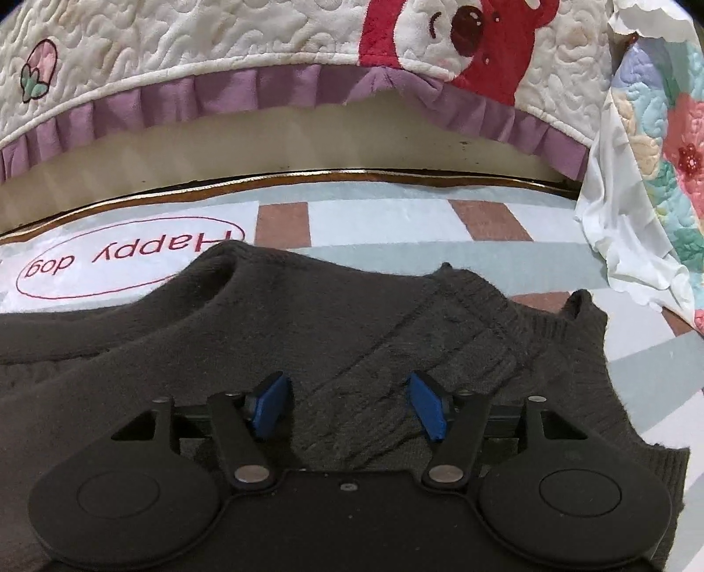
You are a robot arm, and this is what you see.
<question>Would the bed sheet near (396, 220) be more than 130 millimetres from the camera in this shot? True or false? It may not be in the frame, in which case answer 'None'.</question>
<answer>true</answer>
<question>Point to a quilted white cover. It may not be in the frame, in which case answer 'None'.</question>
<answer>(220, 44)</answer>
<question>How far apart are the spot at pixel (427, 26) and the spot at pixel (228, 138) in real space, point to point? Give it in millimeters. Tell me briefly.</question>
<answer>approx 214 millimetres</answer>
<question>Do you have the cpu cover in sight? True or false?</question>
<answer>false</answer>
